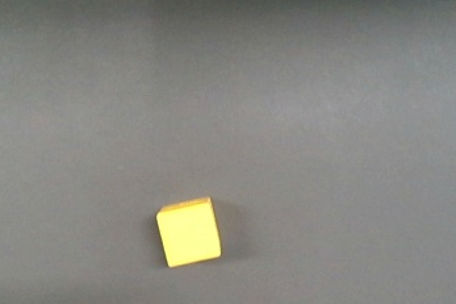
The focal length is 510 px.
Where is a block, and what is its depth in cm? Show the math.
Position in the image: (187, 224)
Edges: (182, 203), (195, 261)
Span in the image = √((195 - 182)² + (261 - 203)²) = 59 px
True span ≈ 5.4 cm
Distance from the camera = focal length · true span / span in the image = 510 · 5.4 / 59 = 46.7 cm
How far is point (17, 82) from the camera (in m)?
0.494
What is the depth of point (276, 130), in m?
0.497
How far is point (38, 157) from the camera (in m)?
0.505
